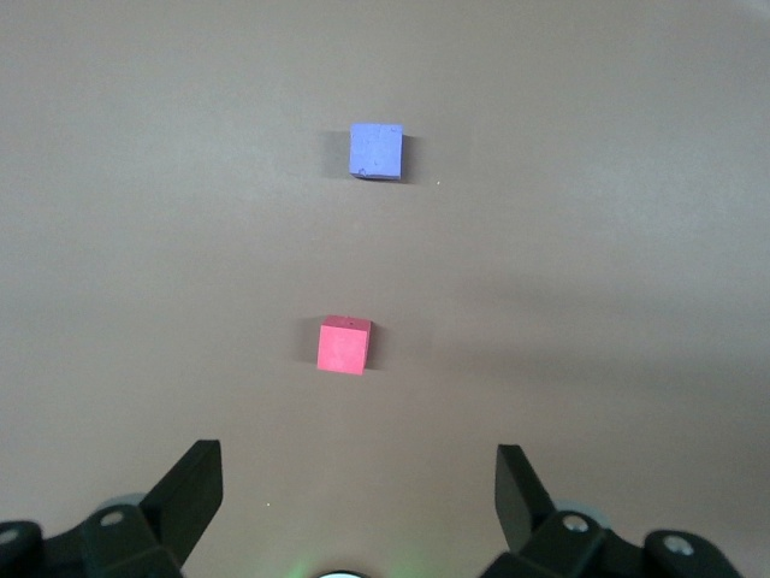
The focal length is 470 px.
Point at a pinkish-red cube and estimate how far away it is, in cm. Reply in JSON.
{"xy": [343, 346], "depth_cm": 59.7}
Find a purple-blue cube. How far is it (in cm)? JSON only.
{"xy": [377, 151], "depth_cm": 55.4}
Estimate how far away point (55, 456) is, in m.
0.696
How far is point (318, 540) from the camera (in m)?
0.706
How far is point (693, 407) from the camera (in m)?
0.653
